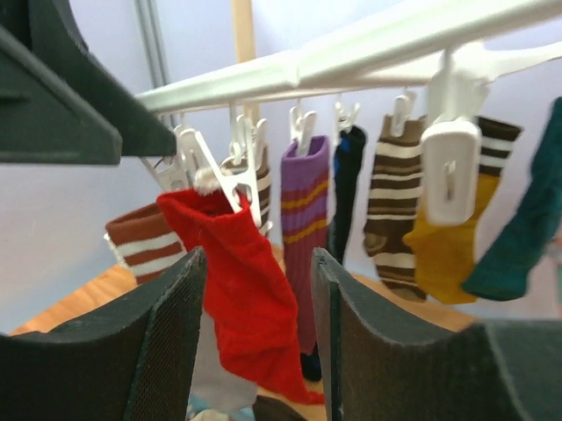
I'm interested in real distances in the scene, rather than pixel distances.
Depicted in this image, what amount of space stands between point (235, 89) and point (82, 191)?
710 mm

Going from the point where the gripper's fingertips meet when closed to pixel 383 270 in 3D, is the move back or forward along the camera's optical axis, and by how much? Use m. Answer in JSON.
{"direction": "forward", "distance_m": 0.361}

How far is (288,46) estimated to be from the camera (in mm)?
646

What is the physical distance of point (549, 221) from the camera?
1.110ft

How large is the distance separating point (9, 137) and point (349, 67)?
122 millimetres

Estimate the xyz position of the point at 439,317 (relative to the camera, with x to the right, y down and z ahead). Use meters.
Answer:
(0.271, 0.184, 0.649)

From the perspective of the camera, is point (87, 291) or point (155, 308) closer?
point (155, 308)

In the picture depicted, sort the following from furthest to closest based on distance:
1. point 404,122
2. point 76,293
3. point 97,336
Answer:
point 76,293
point 404,122
point 97,336

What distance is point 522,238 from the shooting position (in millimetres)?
356

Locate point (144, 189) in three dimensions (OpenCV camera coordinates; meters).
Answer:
(-0.323, -0.049, 0.886)

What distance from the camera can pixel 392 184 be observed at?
45.7 centimetres

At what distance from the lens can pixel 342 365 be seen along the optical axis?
0.281 ft

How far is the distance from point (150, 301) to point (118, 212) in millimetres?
824

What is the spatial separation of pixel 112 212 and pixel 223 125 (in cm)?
31.2

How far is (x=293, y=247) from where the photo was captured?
455 mm

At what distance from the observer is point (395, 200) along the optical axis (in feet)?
1.518

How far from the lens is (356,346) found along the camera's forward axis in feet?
0.237

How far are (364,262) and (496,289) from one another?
1.169ft

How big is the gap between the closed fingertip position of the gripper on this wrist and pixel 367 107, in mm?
516

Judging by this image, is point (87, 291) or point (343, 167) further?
point (87, 291)

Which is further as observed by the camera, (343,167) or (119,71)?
(119,71)

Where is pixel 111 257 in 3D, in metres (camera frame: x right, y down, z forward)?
(-0.378, 0.105, 0.837)

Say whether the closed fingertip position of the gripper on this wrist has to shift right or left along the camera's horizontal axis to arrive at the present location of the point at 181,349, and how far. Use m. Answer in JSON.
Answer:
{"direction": "left", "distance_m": 0.020}

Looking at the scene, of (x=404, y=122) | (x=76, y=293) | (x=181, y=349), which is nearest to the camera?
(x=181, y=349)

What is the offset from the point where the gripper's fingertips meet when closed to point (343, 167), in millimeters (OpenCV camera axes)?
(80, -68, 285)

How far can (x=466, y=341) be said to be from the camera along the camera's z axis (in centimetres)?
3.9

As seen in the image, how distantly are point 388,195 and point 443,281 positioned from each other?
0.411 feet
